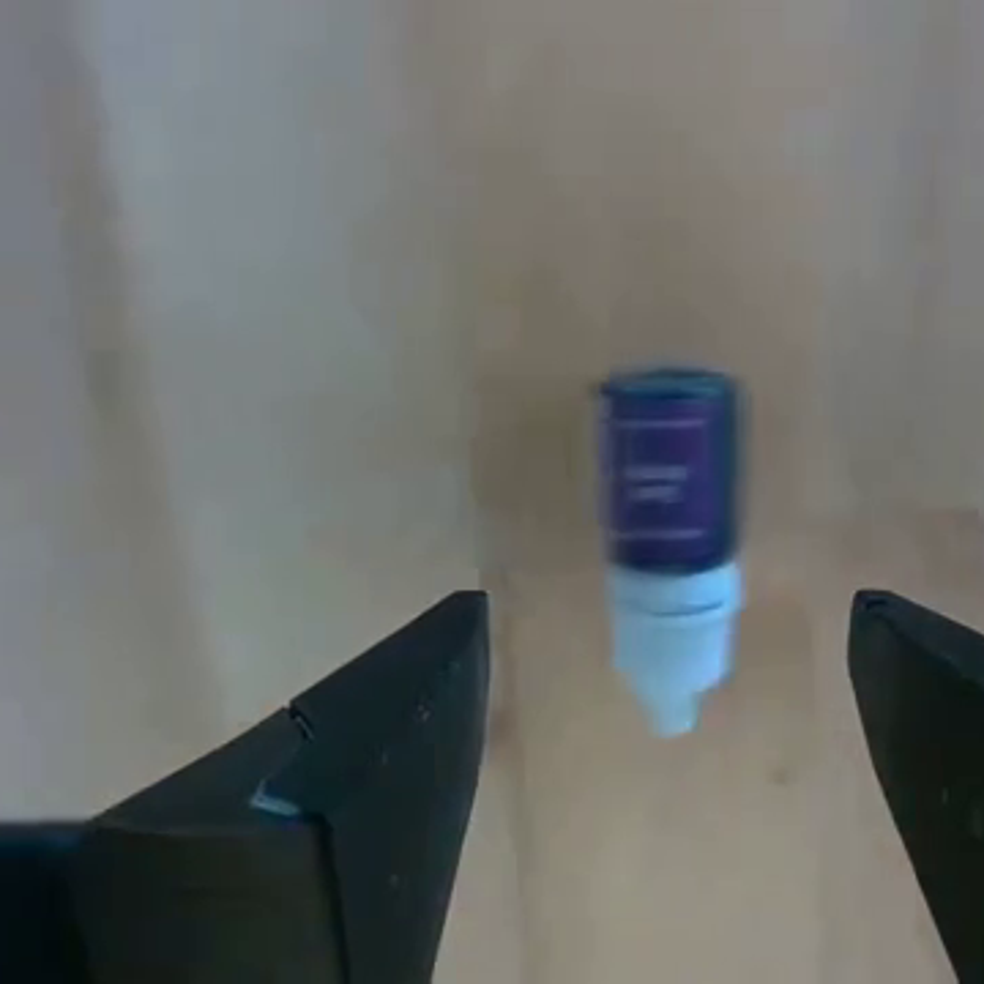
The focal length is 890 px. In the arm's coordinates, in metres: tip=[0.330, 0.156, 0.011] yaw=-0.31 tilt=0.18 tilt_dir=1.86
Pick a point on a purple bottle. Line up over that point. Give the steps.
Purple bottle: pixel (671, 520)
Going straight down, the gripper lands at: (691, 634)
Offset right in the image ≈ -0.004 m
Offset up in the image ≈ 0.015 m
Image right, in the arm's axes = (cos(yaw), sin(yaw)) = (cos(-0.31), sin(-0.31)) = (0.952, -0.305)
Image up, in the arm's axes = (-sin(yaw), cos(yaw)) = (0.305, 0.952)
Move = offset right * image right + offset up * image up = -0.004 * (0.952, -0.305) + 0.015 * (0.305, 0.952) = (0.001, 0.015) m
New position = tip + move = (0.330, 0.156) + (0.001, 0.015) = (0.331, 0.171) m
Length of the move = sqrt(0.001^2 + 0.015^2) = 0.015 m
Already lined up (within 0.02 m)? 0.015 < 0.02, so yes
